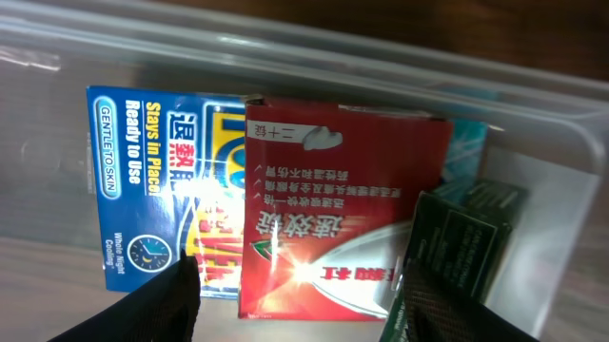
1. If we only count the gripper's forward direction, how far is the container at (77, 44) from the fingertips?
around 0.096 meters
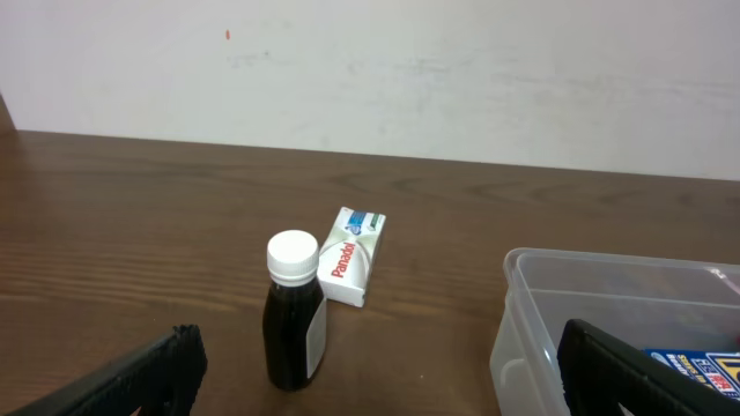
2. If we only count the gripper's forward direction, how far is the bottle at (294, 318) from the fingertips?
around 0.101 meters
